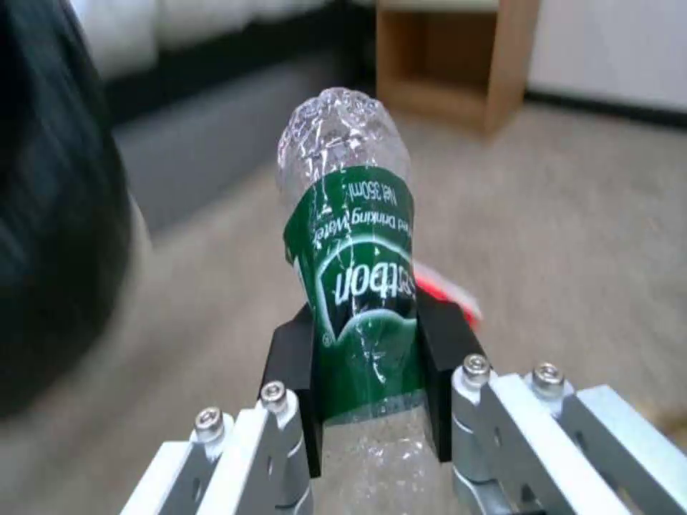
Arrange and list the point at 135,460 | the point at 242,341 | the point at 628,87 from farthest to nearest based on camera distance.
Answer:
the point at 628,87 > the point at 242,341 > the point at 135,460

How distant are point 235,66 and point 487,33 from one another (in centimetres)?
82.5

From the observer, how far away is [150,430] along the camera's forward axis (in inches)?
18.42

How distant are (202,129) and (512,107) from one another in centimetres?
91.2

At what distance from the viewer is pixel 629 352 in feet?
1.655

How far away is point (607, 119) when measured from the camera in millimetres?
1056

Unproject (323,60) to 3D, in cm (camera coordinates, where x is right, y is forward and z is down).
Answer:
(-6.4, 113.1, -46.6)

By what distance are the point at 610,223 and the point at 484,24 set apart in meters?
0.690

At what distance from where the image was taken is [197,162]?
2.679 feet

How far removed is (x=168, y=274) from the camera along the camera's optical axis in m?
0.691

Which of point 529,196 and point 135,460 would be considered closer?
point 135,460

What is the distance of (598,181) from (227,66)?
914 mm

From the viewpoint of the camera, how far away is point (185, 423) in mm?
473

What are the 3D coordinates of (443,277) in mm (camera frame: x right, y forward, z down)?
(182, 641, 33)

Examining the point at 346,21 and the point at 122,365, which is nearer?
the point at 122,365

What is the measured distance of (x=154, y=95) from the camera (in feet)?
2.398

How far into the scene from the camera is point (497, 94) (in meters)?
0.985
